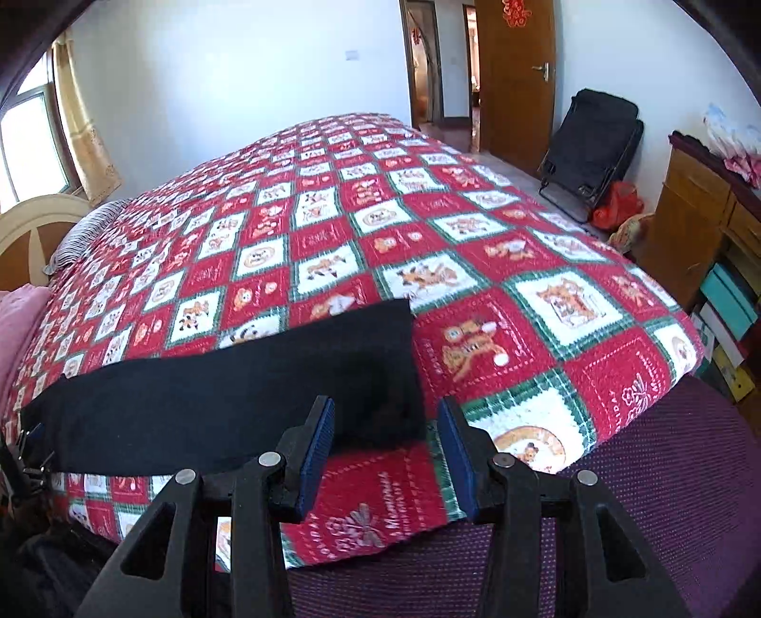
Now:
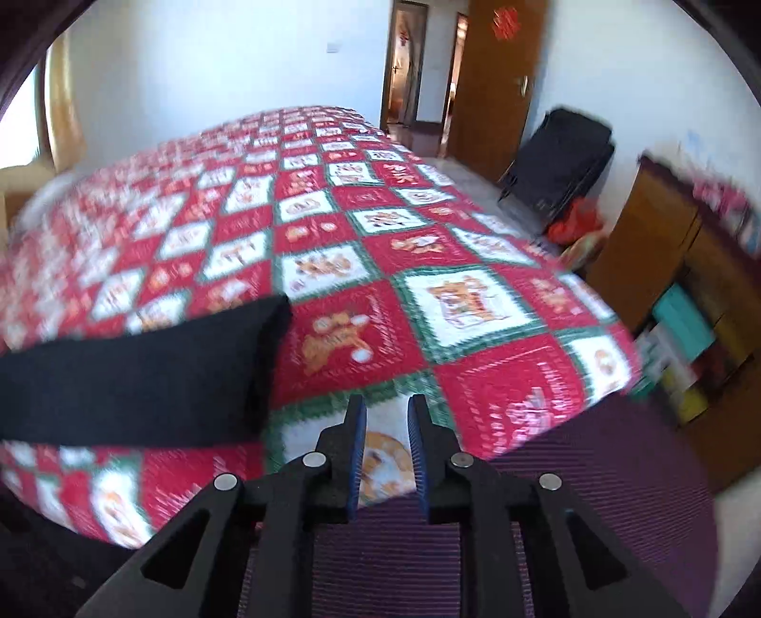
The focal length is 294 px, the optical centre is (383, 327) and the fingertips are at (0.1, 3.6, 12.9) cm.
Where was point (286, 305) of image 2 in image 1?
[411, 317]
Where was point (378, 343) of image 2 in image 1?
[512, 347]
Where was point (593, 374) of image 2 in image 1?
[673, 359]
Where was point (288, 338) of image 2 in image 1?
[425, 350]
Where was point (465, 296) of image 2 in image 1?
[568, 298]
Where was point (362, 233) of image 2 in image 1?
[452, 241]
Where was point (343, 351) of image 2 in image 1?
[484, 357]
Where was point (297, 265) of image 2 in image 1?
[400, 277]
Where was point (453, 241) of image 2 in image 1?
[538, 244]
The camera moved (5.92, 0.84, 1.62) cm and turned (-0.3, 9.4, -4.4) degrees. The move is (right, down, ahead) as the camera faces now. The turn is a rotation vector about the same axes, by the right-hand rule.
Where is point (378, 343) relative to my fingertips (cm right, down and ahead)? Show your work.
Match in image 1: (512, 347)
Lens distortion: too large to triangulate
Depth by eye: about 18.6 cm
Right of the camera = (x - centre x) * depth / focal length = (378 - 383) * 18.6 / 294 = -0.3 cm
Down from the camera = (y - centre y) * depth / focal length = (343 - 327) * 18.6 / 294 = 1.0 cm
Offset = (right, down, depth) - fingertips = (-0.3, 1.0, 18.6) - (0.1, 3.6, 12.9) = (-0.4, -2.6, 5.7) cm
Between the fingers? no
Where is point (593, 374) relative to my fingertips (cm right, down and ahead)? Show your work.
Match in image 1: (673, 359)
Lens distortion: too large to triangulate
Depth by eye: about 17.4 cm
Right of the camera: about 15.5 cm
Down from the camera: about 3.5 cm
Offset = (right, down, depth) - fingertips = (15.5, 3.5, 17.4) - (0.1, 3.6, 12.9) = (15.4, -0.1, 4.5) cm
Between the fingers? no
